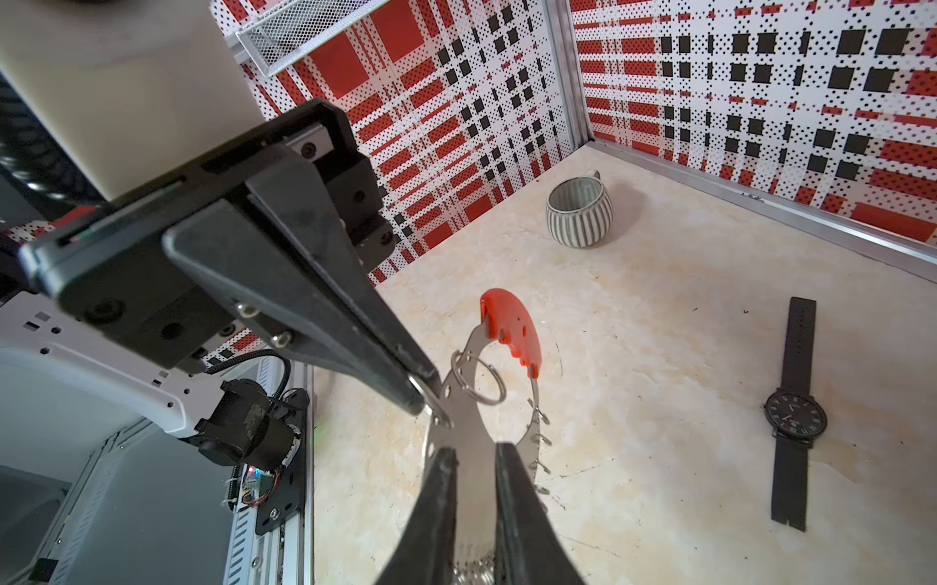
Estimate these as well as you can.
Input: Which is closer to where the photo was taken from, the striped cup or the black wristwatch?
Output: The black wristwatch.
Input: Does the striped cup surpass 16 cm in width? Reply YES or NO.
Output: NO.
